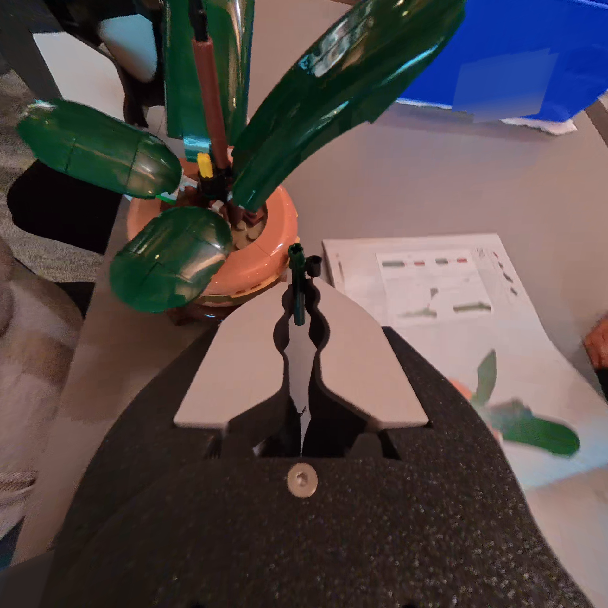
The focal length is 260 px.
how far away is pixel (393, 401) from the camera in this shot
6.8 centimetres
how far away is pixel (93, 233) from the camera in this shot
25.0 centimetres
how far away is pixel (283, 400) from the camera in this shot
7.1 centimetres
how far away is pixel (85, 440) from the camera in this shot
13.9 centimetres
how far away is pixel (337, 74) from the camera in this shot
6.7 centimetres
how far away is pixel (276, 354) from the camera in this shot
8.2 centimetres
